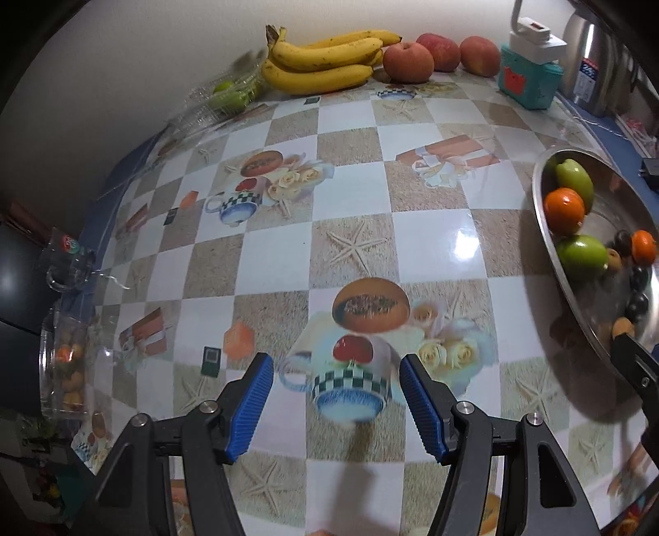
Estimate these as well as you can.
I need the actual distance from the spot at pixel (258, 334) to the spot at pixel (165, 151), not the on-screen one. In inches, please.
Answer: 16.9
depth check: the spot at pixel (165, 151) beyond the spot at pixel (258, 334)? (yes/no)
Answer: Yes.
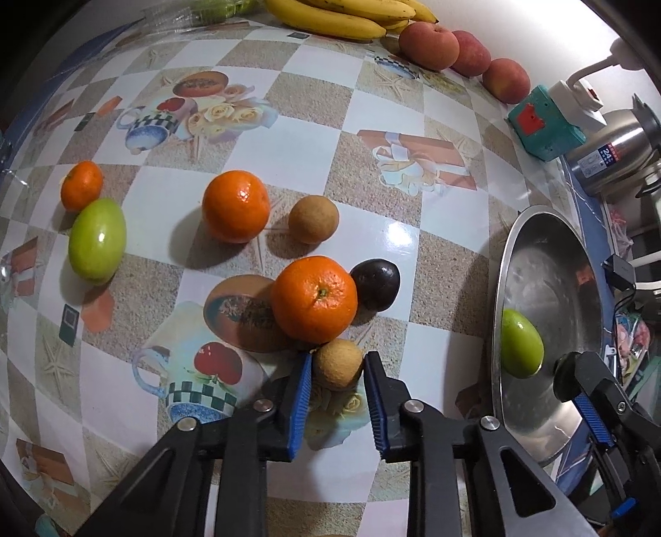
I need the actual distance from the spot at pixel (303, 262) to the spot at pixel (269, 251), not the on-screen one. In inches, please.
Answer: 1.4
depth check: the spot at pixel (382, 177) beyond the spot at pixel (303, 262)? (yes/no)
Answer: Yes.
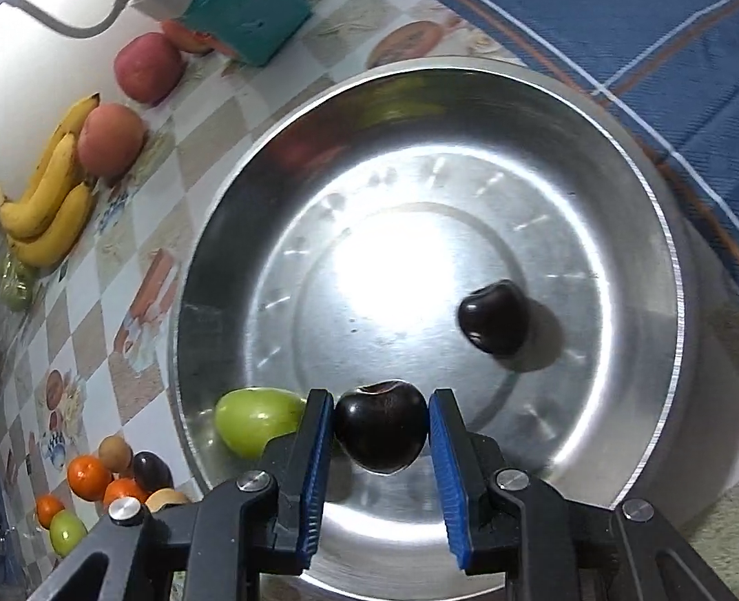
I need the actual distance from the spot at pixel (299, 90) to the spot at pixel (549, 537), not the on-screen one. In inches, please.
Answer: 10.9
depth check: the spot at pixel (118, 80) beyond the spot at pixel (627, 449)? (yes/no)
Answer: Yes.
